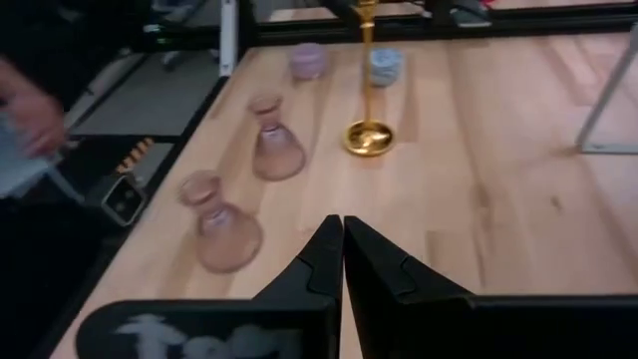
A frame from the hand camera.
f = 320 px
The spot at pixel 95,70 appears at a camera distance of 248.3 cm.
The spot at pixel 20,254 has a depth from the camera of 36.1 cm.
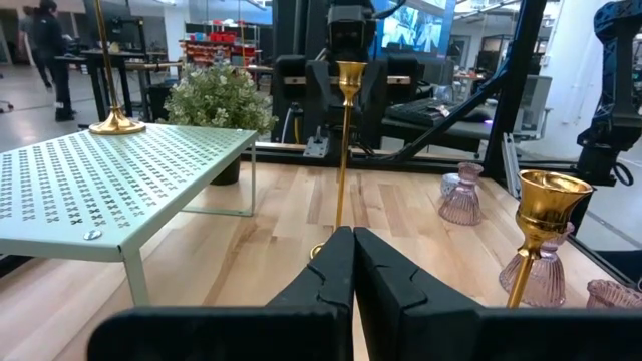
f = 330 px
The spot at pixel 604,297 appears at a camera distance of 33.7 cm.
The spot at pixel 389,158 has a depth from the camera of 75.6 cm.
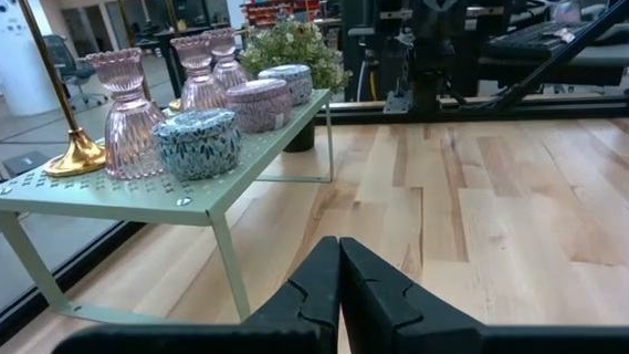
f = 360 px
The spot at pixel 206,204 appears at a camera distance of 22.5 cm.
The spot at pixel 224,153 has a depth from the camera of 26.3 cm.
